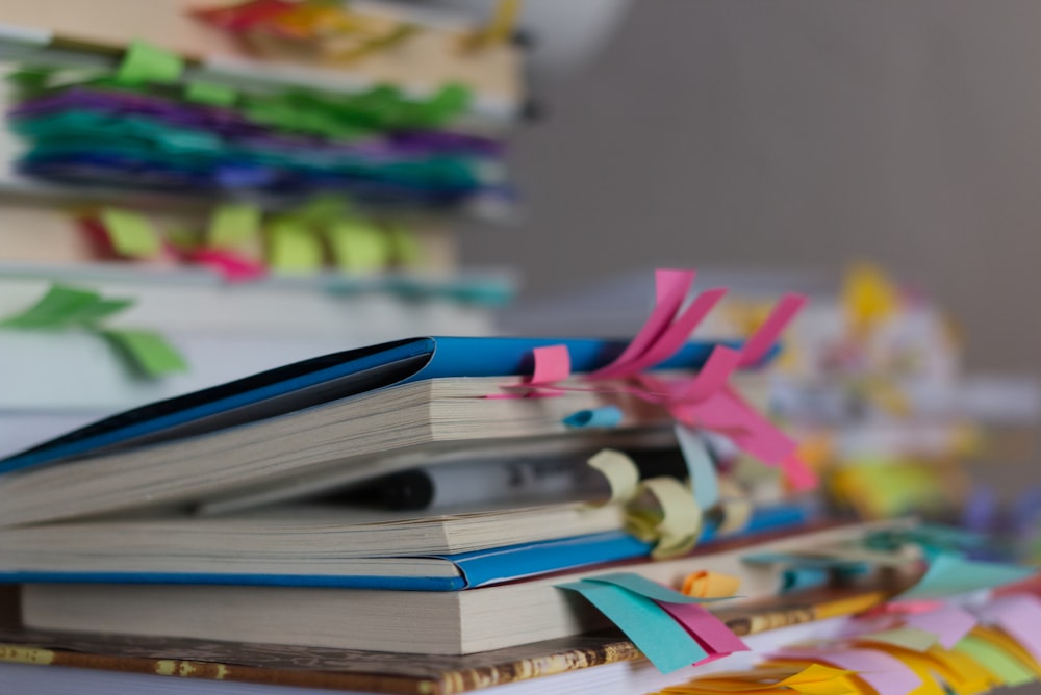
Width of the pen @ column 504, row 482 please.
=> approx. 1.1 centimeters
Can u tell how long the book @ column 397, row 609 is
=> approx. 19.8 centimeters
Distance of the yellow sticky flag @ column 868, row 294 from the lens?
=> approx. 85.7 centimeters
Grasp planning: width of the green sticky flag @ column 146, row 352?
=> approx. 1.2 centimeters
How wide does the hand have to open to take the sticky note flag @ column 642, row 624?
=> approx. 1.0 centimeters
